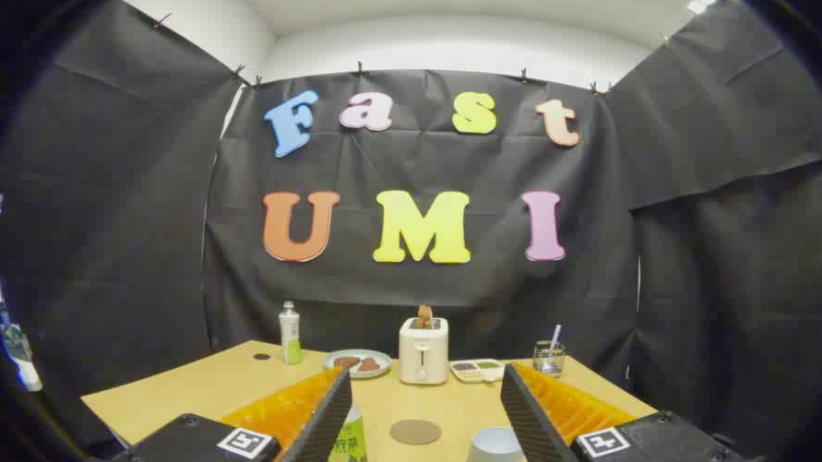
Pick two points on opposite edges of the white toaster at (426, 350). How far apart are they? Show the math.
Physical span: about 12.3 cm
Edge pixels: (399, 349), (448, 351)
Span in pixels = sqrt((448 - 399)^2 + (351 - 349)^2) = 49 px
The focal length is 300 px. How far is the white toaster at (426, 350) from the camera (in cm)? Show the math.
Distance from the camera = focal length * physical span / span in pixels = 300 * 12.3 / 49 = 75.3 cm
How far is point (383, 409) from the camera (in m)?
0.54
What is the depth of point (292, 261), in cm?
102.8
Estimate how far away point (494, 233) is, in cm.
105.1
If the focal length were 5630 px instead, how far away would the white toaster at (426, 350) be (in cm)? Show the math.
Distance from the camera = focal length * physical span / span in pixels = 5630 * 12.3 / 49 = 1413.2 cm
